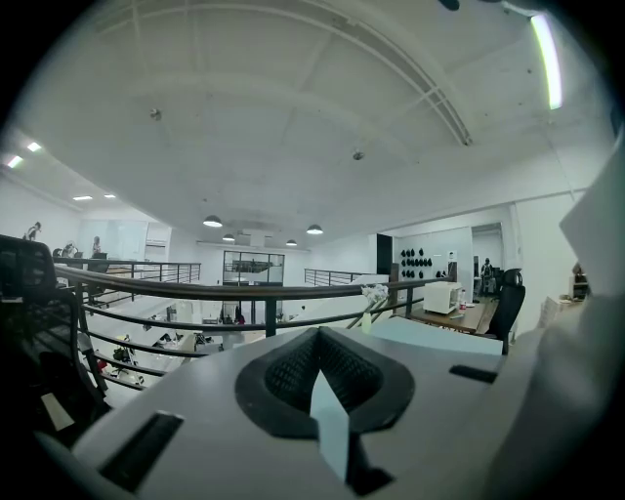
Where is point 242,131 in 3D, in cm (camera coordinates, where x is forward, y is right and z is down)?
(215.6, -134.8, -227.2)

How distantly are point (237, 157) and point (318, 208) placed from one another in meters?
3.150

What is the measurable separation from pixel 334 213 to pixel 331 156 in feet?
8.395

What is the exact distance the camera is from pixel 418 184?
8.380 feet

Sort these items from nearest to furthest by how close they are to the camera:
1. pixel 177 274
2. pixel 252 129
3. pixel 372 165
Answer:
1. pixel 252 129
2. pixel 372 165
3. pixel 177 274

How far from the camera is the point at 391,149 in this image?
2.459 metres

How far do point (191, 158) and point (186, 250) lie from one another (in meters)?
4.435

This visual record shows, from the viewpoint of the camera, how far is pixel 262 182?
379.5 cm

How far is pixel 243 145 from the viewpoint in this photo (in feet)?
8.238

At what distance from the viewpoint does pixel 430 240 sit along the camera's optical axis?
380.6cm

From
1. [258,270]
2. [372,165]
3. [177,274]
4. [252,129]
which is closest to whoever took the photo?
[252,129]

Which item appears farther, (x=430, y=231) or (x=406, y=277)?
(x=406, y=277)

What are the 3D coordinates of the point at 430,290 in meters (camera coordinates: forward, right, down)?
(1.172, 1.102, 0.369)

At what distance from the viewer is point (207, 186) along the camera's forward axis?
11.552ft

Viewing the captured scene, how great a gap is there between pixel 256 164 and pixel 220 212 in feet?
9.873

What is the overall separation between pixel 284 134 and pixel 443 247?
4.875 m

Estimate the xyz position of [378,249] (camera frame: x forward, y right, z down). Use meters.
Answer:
(4.441, 2.020, -0.073)

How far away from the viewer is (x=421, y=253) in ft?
13.382

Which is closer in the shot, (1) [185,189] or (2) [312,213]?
(1) [185,189]

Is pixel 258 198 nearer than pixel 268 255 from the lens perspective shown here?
Yes

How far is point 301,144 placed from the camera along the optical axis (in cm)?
259.2

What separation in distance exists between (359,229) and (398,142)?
98.57 inches

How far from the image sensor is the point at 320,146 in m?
2.665
